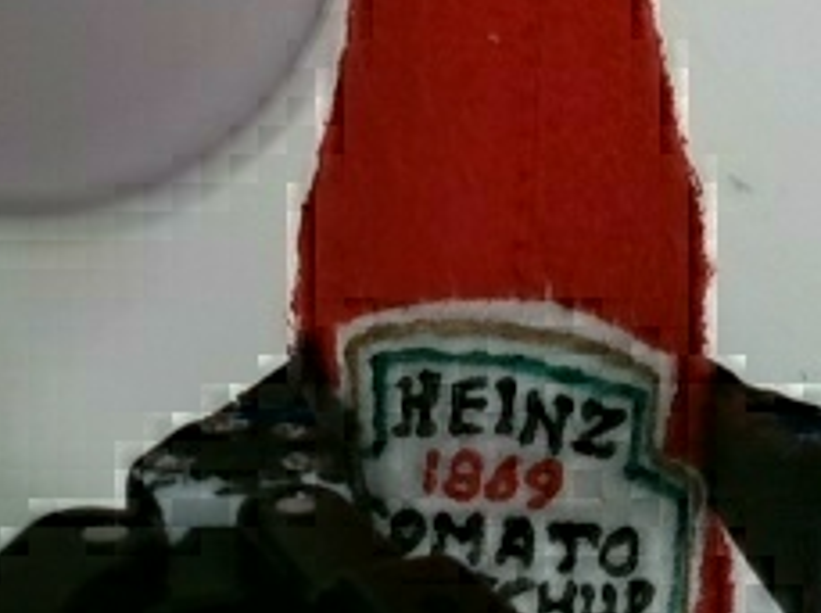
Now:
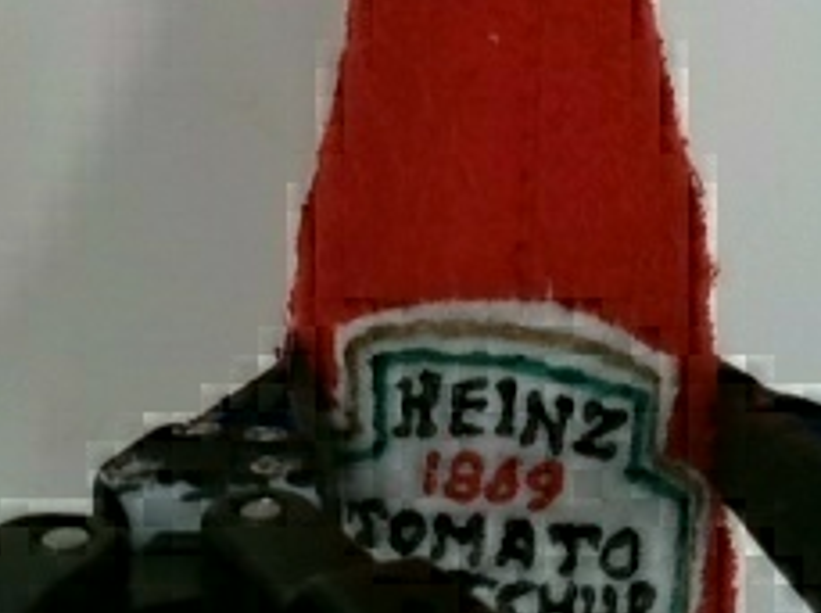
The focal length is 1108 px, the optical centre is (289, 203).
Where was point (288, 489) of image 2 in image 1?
on the gripper
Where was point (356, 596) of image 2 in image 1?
on the gripper
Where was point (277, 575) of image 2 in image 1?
on the gripper
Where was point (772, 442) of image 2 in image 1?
on the gripper
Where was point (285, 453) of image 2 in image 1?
on the gripper
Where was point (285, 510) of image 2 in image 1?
on the gripper
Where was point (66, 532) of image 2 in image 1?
on the gripper
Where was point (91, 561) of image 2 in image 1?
on the gripper
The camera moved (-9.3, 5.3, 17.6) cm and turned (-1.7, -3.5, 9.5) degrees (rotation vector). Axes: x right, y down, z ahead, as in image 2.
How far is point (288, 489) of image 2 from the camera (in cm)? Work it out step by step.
Match in image 1: it moves with the camera, so can't triangulate
Depth by eye: about 11.6 cm
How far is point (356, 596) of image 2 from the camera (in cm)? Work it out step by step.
Match in image 1: it moves with the camera, so can't triangulate
Depth by eye: about 8.6 cm
